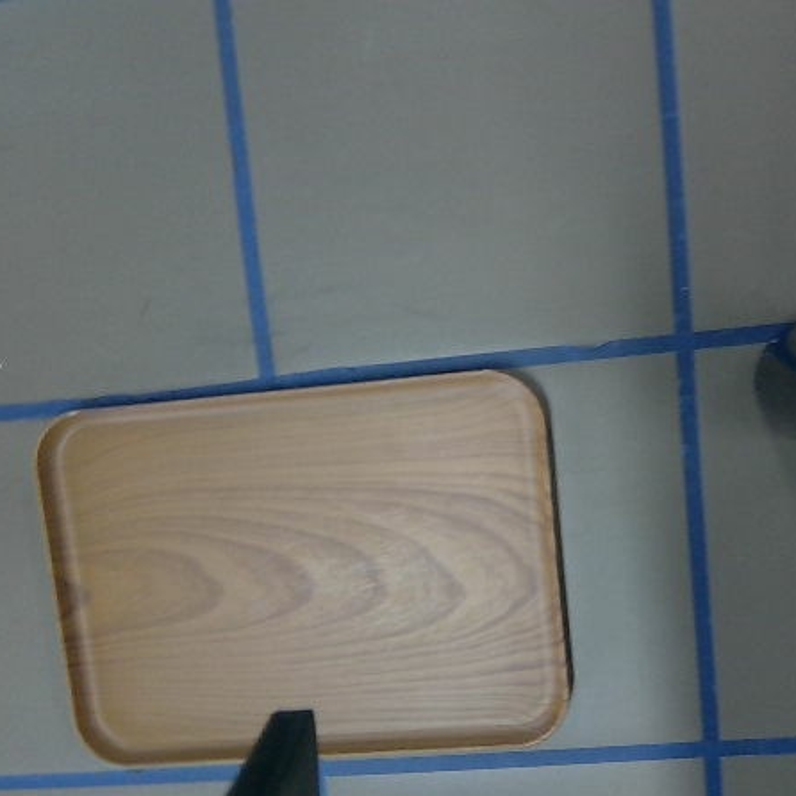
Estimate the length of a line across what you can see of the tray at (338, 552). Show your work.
Physical size ≈ 31.1 cm
Opposite edges: (58, 598), (556, 553)
Apparent size = √((556 − 58)² + (598 − 553)²) = 500 px
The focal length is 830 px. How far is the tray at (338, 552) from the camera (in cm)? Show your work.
Depth = focal length × physical size / apparent size = 830 × 31.1 / 500 = 51.6 cm
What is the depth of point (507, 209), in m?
0.46
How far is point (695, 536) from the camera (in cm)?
47.5
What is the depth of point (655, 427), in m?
0.47
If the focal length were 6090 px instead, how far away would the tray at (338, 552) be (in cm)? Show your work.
Depth = focal length × physical size / apparent size = 6090 × 31.1 / 500 = 378.8 cm
